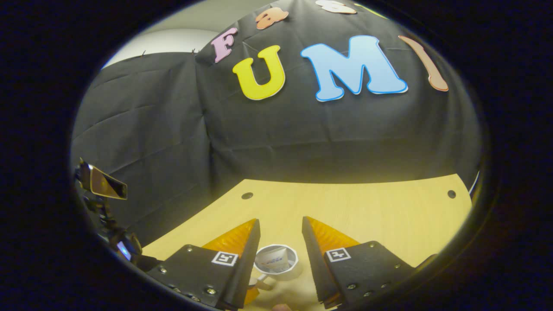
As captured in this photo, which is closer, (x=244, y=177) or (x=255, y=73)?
(x=255, y=73)

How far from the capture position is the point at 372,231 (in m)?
0.235

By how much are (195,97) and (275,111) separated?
0.674 meters

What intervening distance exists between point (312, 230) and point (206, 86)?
1.059 meters

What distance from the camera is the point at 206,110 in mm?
832

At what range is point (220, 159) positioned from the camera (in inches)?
36.41

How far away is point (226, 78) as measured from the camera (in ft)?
2.140

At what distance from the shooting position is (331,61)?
36.9cm

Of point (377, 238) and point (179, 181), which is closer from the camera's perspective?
point (377, 238)

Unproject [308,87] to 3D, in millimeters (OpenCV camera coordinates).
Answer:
(126, -330, 483)

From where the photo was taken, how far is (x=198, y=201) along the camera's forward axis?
863mm

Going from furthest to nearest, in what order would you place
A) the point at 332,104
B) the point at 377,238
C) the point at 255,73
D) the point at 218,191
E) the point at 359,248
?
the point at 218,191, the point at 255,73, the point at 332,104, the point at 377,238, the point at 359,248

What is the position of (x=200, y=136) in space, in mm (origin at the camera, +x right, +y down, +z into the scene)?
(-541, -182, 866)

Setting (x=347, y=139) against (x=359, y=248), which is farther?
(x=347, y=139)

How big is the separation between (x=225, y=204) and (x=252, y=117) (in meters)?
0.507

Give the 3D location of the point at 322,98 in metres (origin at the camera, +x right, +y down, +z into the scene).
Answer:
(0.175, -0.266, 0.471)

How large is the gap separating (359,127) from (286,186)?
418 millimetres

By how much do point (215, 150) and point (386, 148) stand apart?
3.252 ft

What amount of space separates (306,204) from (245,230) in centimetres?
36.9

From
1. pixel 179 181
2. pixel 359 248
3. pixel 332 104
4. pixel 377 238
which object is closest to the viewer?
pixel 359 248

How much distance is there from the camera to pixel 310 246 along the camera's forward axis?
0.091 metres

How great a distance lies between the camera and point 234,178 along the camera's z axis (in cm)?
93.1

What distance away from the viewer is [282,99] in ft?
1.862
